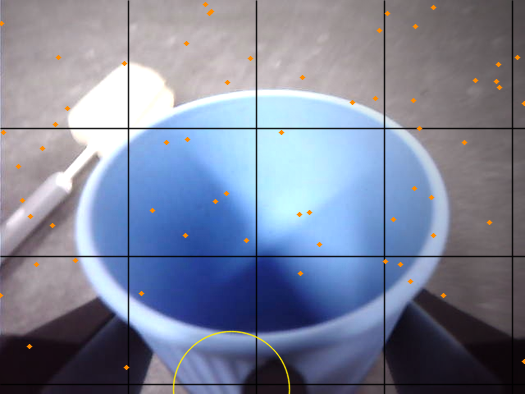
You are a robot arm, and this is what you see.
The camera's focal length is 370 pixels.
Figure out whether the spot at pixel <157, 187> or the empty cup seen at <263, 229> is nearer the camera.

spot at pixel <157, 187>

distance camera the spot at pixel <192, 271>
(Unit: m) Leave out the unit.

0.125

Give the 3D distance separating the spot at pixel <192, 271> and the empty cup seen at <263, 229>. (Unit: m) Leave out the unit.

0.029

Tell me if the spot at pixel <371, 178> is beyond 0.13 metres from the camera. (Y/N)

N

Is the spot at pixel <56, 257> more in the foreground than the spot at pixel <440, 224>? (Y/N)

N

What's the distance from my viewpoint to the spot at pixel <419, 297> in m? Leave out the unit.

0.092

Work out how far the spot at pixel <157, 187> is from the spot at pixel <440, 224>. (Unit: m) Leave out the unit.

0.073

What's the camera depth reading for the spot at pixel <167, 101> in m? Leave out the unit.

0.307

